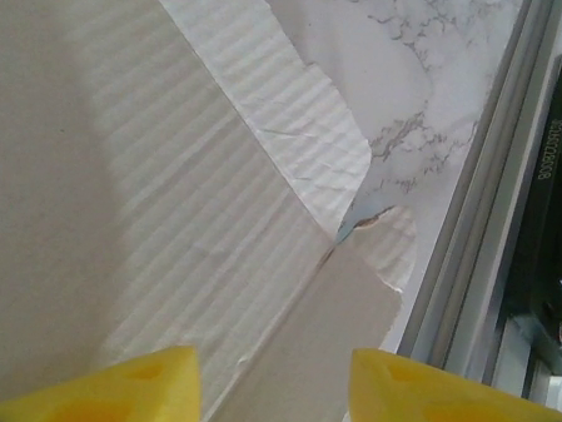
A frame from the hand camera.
How far off is pixel (140, 247) from whoever took this picture? I need it in centimetres. Return JSON.
=> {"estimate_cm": 10.1}
Let me know the depth of pixel (359, 38). I need it in centimetres. Return JSON.
=> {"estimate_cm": 16.5}
Depth of the metal rail at (473, 298) from the viewer? I need it in centimetres. Return JSON.
=> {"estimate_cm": 18.9}
Guess how far pixel (294, 316) is from the lens. I need it in centimetres. Return JSON.
=> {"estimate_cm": 12.6}
Distance from camera: which is greater, pixel (278, 309) or pixel (512, 153)? Return JSON.
=> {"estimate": "pixel (512, 153)"}
